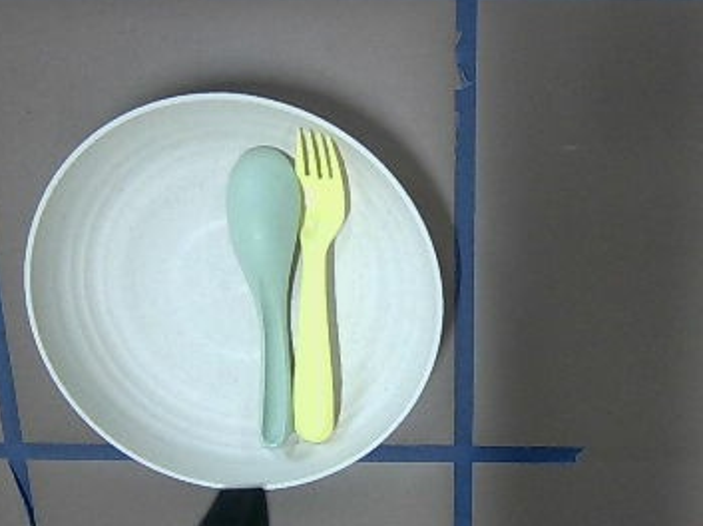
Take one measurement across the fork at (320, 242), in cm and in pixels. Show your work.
Real size ≈ 15.6 cm
Edge pixels: (318, 443), (322, 134)
Apparent size = √((322 - 318)² + (443 - 134)²) = 309 px
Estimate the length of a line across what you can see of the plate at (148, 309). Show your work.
Real size ≈ 20.0 cm
Edge pixels: (24, 291), (443, 291)
Apparent size = 443 - 24 = 419 px
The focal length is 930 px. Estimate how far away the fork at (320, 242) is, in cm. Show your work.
Distance = focal length · real size / apparent size = 930 · 15.6 / 309 = 47.0 cm
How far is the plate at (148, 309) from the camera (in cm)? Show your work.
Distance = focal length · real size / apparent size = 930 · 20.0 / 419 = 44.4 cm
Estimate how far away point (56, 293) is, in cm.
45.6
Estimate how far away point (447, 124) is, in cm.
44.7
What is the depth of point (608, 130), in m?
0.45
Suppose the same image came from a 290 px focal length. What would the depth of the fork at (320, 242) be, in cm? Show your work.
Distance = focal length · real size / apparent size = 290 · 15.6 / 309 = 14.6 cm
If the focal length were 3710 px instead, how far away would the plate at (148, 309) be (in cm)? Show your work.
Distance = focal length · real size / apparent size = 3710 · 20.0 / 419 = 177.1 cm
